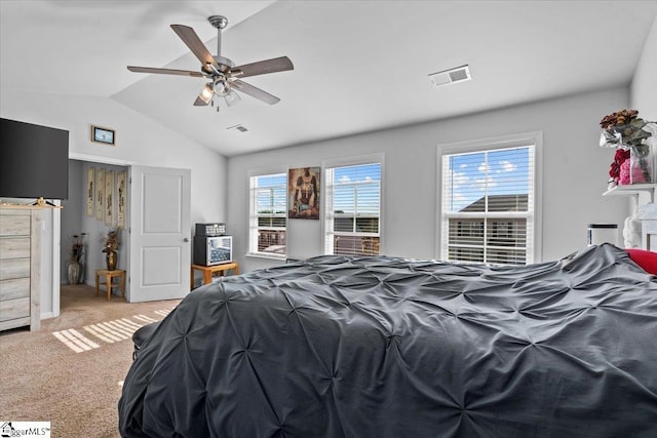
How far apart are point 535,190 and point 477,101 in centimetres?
108

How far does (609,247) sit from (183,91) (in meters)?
4.52

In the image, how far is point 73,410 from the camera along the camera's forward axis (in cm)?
215

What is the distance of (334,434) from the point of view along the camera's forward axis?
3.52 feet

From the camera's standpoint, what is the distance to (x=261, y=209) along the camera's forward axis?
6.13 m

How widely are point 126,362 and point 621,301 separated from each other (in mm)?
3276

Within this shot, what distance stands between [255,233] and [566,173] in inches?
181

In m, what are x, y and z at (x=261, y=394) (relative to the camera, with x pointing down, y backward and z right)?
(0.61, -1.24, -0.23)

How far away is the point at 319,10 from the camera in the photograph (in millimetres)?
2734

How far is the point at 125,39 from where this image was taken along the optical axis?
3.06m

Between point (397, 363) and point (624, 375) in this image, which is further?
point (397, 363)

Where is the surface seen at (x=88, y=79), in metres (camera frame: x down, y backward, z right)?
(-1.56, -3.95, -2.68)

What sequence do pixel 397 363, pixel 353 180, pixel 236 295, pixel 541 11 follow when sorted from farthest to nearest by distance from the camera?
pixel 353 180
pixel 541 11
pixel 236 295
pixel 397 363

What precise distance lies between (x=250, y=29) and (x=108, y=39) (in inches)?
48.0

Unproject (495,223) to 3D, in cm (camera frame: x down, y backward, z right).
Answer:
(5, -389, 183)

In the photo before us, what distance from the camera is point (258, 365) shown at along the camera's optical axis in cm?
129

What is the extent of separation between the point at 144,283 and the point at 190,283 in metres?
0.72

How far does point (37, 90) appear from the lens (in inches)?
161

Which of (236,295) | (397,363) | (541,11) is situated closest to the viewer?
(397,363)

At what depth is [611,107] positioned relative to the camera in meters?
3.17

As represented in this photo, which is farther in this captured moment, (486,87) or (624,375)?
(486,87)

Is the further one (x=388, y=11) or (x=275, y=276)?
(x=388, y=11)

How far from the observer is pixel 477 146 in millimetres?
3912
